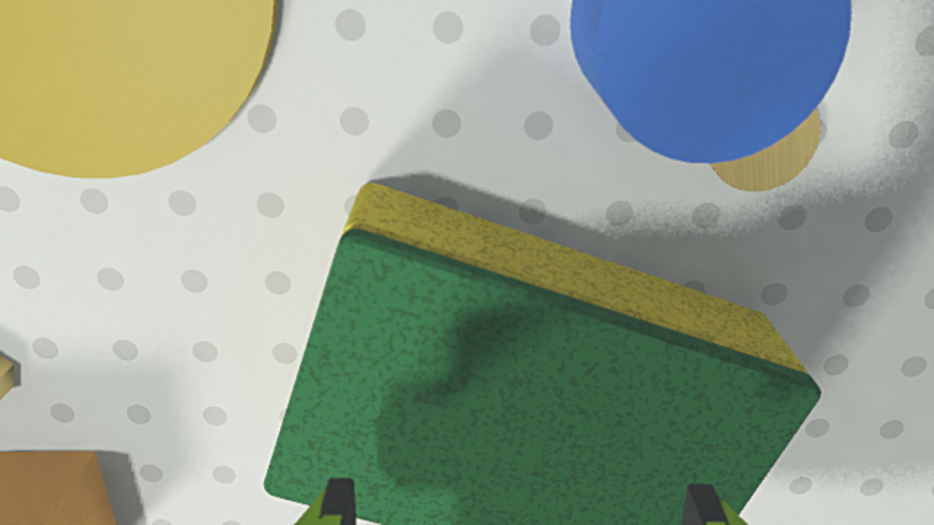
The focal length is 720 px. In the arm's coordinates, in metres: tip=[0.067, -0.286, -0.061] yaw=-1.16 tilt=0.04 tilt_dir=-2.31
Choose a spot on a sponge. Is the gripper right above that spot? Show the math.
Sponge: at (524, 381)
Spot straight below the gripper: (513, 446)
Error right in the image ≈ 0.001 m
Error up in the image ≈ 0.018 m
Image right, in the arm's axes = (cos(yaw), sin(yaw)) = (cos(-1.16), sin(-1.16)) = (0.399, -0.917)
Image up, in the arm's axes = (-sin(yaw), cos(yaw)) = (0.917, 0.399)
Move = error right × image right + error up × image up = 0.001 × (0.399, -0.917) + 0.018 × (0.917, 0.399) = (0.017, 0.006) m
New position = tip + move = (0.067, -0.286) + (0.017, 0.006) = (0.084, -0.280) m
Length of the move = √(0.017² + 0.006²) = 0.018 m
Lined up (within 0.02 m)? 0.018 < 0.02, so yes
